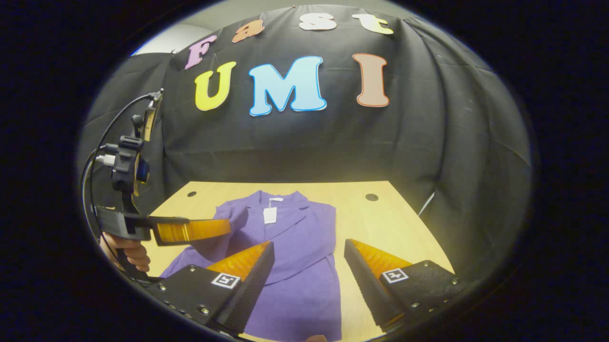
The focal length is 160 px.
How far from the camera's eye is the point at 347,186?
65.8 cm

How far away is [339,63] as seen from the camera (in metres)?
0.466

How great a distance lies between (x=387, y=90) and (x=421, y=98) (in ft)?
0.608

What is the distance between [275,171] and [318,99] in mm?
421

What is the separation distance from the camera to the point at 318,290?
0.742ft

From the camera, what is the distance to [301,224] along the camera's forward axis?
1.437 feet

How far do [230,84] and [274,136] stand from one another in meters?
0.384

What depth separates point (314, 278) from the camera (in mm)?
257

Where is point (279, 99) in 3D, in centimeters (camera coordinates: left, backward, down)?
(10.7, -56.5, -36.4)

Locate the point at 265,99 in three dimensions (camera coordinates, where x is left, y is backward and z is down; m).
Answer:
(0.171, -0.571, -0.368)

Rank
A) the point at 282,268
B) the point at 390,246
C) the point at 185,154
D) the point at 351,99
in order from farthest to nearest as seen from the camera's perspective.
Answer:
1. the point at 185,154
2. the point at 351,99
3. the point at 390,246
4. the point at 282,268

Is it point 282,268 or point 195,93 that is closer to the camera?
point 282,268

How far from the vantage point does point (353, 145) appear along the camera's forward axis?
631 millimetres

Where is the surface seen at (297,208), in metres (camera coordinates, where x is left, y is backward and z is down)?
(0.027, -0.499, 0.128)

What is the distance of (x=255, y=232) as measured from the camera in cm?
39.3

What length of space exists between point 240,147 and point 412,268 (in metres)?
0.756

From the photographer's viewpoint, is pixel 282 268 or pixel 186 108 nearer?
pixel 282 268

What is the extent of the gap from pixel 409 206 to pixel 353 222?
0.822ft

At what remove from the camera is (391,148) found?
616 millimetres

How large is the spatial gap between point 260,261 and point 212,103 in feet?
2.660

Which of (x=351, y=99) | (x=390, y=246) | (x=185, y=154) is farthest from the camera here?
(x=185, y=154)

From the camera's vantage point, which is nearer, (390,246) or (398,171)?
(390,246)

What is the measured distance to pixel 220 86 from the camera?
1.788 ft
